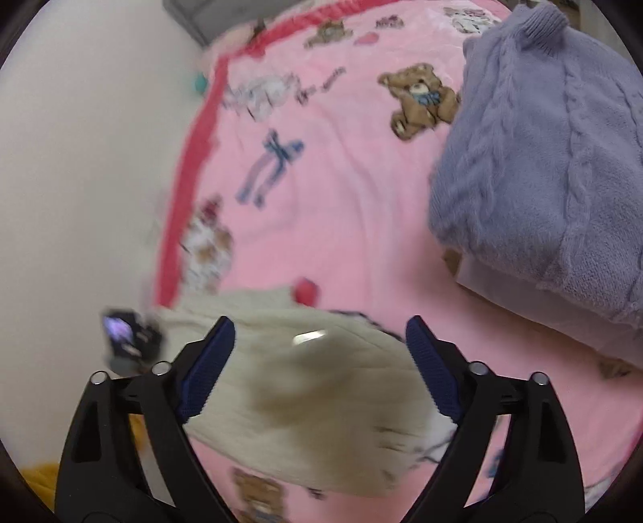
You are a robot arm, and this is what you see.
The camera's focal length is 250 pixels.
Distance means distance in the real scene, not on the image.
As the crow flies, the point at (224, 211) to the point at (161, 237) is 29.9 cm.
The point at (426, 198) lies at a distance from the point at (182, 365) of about 35.3 cm.
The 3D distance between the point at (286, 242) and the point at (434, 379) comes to 36.6 cm.
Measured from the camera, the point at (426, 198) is 33.2 cm away.
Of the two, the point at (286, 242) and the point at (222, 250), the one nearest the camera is the point at (286, 242).
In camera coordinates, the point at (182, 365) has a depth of 7.2 cm.
